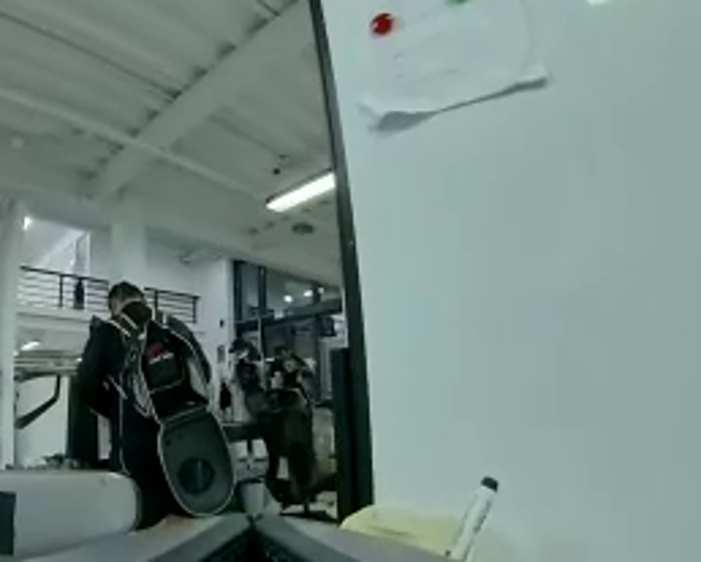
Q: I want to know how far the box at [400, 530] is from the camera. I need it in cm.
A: 30.8
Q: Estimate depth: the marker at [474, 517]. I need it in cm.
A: 28.6
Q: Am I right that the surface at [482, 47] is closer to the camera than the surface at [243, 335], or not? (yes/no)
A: Yes
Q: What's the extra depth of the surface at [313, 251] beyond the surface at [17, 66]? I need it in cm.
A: 216.5
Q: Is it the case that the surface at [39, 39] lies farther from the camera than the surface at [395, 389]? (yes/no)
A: Yes
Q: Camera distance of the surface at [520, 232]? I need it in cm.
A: 36.3
